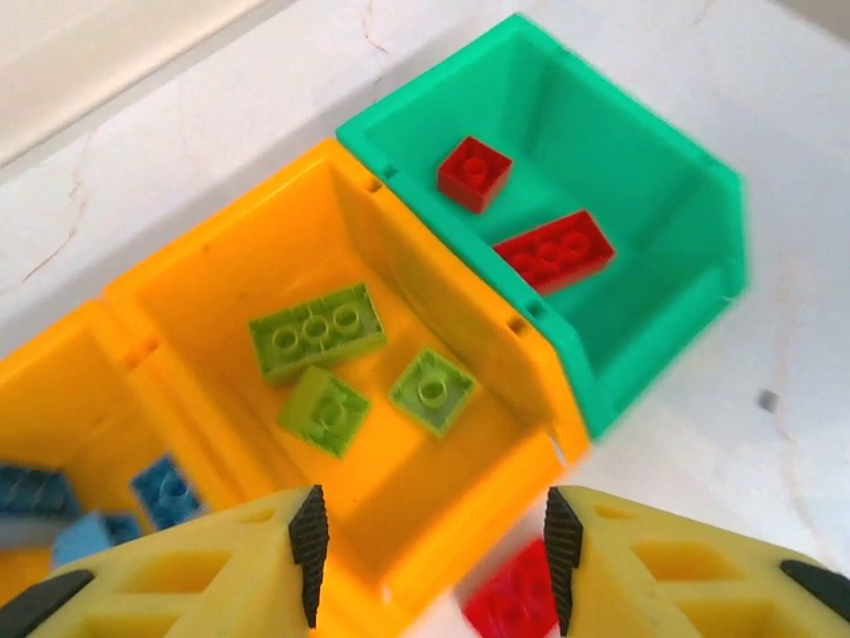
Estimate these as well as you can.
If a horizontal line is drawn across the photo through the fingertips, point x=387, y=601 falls below it.
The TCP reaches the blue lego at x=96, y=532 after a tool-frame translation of 14.1 cm to the left, 10.4 cm down and 8.7 cm forward.
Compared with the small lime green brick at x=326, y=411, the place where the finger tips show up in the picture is lower.
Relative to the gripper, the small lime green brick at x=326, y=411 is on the left.
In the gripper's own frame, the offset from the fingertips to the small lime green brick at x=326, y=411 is 5.0 cm to the left, 7.6 cm down and 13.6 cm forward.
